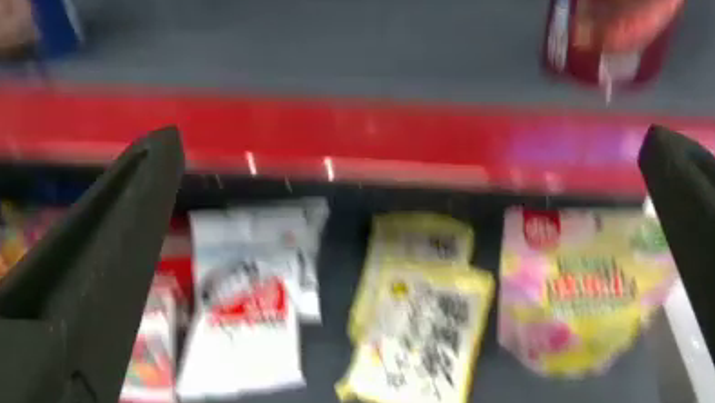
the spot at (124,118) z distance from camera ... 34 cm
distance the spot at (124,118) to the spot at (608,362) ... 57 cm
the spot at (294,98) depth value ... 32 cm
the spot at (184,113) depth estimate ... 34 cm
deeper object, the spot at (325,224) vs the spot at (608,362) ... The spot at (325,224)
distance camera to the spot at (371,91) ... 32 cm
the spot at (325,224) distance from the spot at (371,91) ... 51 cm
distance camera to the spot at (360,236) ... 81 cm
